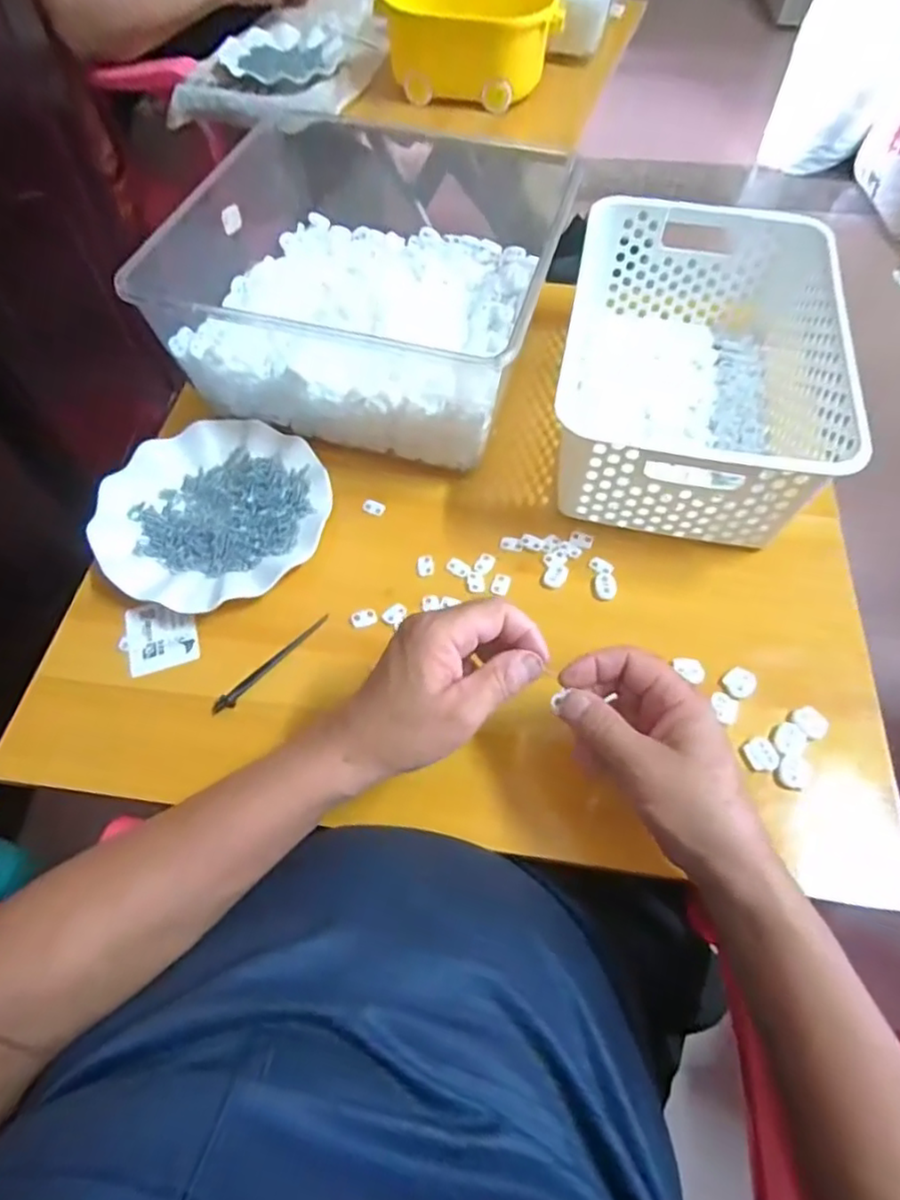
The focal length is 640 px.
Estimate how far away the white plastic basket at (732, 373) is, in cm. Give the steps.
Edges: (712, 205), (712, 543)
Physical size across the view ~ 28.8 cm
Size in the image = 543 - 205 = 338 px
Depth = focal length * physical size / size in the image = 640 * 28.8 / 338 = 54.5 cm
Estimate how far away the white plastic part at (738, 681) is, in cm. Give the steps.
Edges: (720, 682), (757, 682)
Physical size across the view ~ 2.7 cm
Size in the image = 757 - 720 = 37 px
Depth = focal length * physical size / size in the image = 640 * 2.7 / 37 = 46.7 cm
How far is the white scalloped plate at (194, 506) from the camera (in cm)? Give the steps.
Edges: (91, 519), (328, 517)
Physical size across the view ~ 19.3 cm
Size in the image = sqrt((328 - 91)**2 + (519 - 517)**2) = 237 px
Depth = focal length * physical size / size in the image = 640 * 19.3 / 237 = 52.1 cm
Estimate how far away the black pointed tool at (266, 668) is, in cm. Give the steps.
Edges: (211, 711), (326, 621)
Physical size across the view ~ 10.6 cm
Size in the image = sqrt((326 - 211)**2 + (711 - 621)**2) = 146 px
Depth = focal length * physical size / size in the image = 640 * 10.6 / 146 = 46.5 cm
